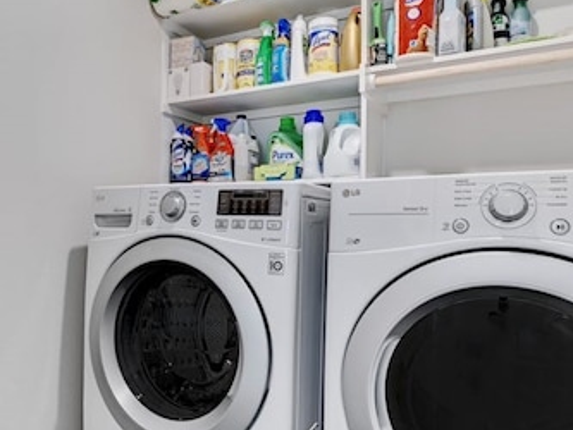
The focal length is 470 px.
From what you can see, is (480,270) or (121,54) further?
(121,54)

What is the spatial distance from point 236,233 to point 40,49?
800 millimetres

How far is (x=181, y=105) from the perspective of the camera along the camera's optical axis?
6.06 feet

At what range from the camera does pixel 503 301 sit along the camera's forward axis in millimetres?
954

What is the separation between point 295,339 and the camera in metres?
1.02

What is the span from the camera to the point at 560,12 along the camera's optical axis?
5.32ft

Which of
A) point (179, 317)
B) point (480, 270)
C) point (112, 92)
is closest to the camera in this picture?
point (480, 270)

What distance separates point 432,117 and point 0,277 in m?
1.48

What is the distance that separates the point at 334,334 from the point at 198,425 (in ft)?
1.33

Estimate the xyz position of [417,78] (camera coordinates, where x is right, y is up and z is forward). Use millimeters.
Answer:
(382, 418, 1524)

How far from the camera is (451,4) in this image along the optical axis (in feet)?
4.78

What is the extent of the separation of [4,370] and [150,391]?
0.39 metres

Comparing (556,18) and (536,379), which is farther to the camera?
(556,18)

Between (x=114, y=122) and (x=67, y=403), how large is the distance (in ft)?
2.98

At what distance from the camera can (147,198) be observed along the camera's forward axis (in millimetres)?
1178

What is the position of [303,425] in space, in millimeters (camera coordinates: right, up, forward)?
(30, -475, 1064)

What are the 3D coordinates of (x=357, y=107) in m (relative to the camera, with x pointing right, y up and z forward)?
(0.24, 0.39, 1.77)

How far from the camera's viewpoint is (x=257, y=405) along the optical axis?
3.32 ft

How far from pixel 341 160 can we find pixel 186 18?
2.80 ft

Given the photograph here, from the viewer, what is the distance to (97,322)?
3.85 feet

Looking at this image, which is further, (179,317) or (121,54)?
(121,54)

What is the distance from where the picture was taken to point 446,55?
4.74 ft

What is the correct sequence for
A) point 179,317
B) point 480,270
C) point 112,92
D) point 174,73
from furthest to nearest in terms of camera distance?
point 174,73 → point 112,92 → point 179,317 → point 480,270
